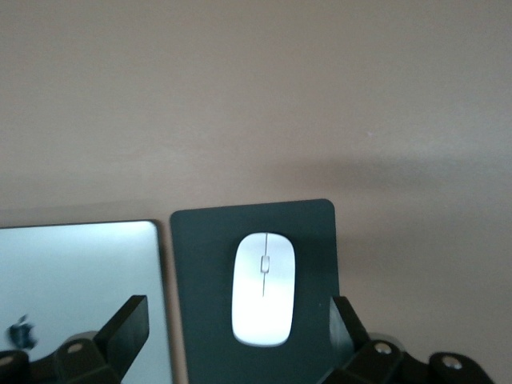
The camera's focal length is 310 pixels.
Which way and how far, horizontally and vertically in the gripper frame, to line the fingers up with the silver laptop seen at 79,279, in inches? Move 6.7 inches to the left and 1.4 inches down.
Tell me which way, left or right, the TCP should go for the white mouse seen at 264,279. Right, that's it.
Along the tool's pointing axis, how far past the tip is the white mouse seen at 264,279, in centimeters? Close to 12.6 centimeters.
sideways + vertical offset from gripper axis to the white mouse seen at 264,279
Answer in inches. The alignment correction needed for the white mouse seen at 264,279 in the tool frame is 0.6 inches to the right and 1.1 inches down.
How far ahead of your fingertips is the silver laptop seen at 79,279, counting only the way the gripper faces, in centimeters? 14.1 centimeters ahead.
